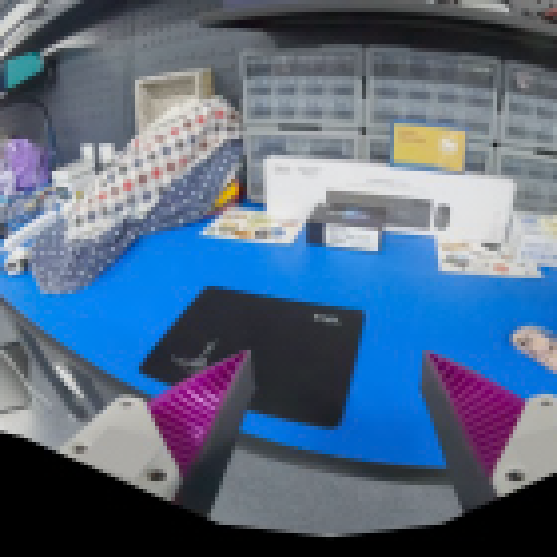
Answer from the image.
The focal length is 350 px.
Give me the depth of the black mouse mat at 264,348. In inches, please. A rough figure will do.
18 inches
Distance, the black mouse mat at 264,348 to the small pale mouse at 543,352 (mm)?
372 millimeters
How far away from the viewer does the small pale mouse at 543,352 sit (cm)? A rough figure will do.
35 centimeters
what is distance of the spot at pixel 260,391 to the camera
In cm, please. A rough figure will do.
39 centimeters
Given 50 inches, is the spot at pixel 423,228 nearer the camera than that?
Yes
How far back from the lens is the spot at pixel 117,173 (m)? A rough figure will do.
0.69 meters
